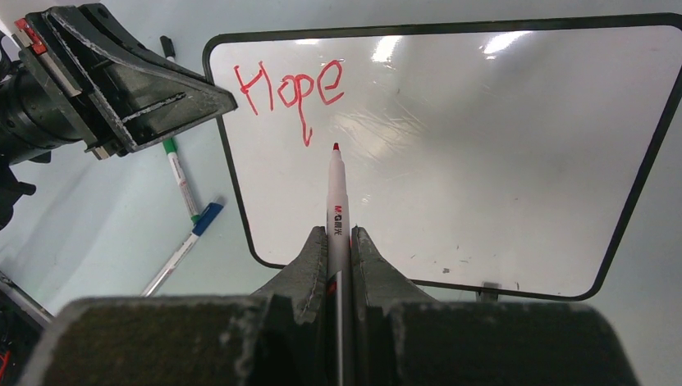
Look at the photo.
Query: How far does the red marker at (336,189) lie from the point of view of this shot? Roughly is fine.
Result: 15 cm
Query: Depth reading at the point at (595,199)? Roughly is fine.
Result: 22 cm
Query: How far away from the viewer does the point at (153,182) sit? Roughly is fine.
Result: 44 cm
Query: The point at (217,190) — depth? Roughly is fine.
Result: 41 cm
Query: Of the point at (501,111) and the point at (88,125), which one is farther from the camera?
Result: the point at (88,125)
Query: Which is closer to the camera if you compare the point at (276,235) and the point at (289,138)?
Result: the point at (289,138)
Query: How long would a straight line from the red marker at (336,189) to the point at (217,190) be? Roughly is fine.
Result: 30 cm
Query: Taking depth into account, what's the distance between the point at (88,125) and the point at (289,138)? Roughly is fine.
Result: 14 cm
